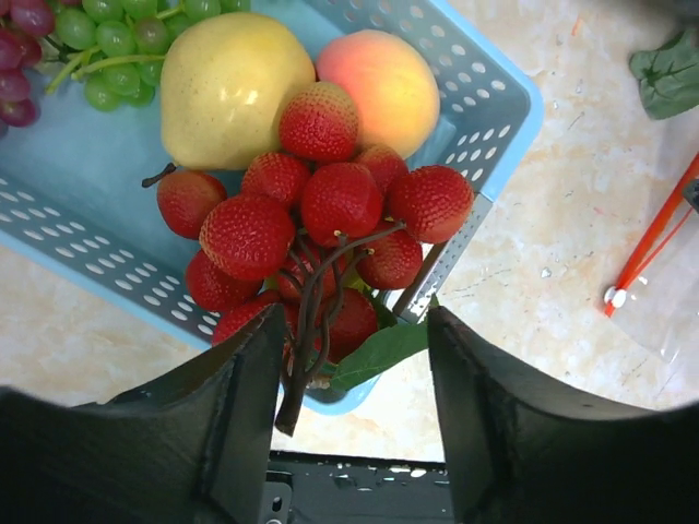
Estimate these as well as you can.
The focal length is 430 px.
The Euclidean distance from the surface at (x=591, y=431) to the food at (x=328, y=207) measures 15 centimeters.
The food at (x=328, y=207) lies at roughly 18 centimeters from the camera.
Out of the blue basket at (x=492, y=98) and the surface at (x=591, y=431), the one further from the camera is the blue basket at (x=492, y=98).
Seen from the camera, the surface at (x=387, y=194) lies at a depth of 20 centimeters.
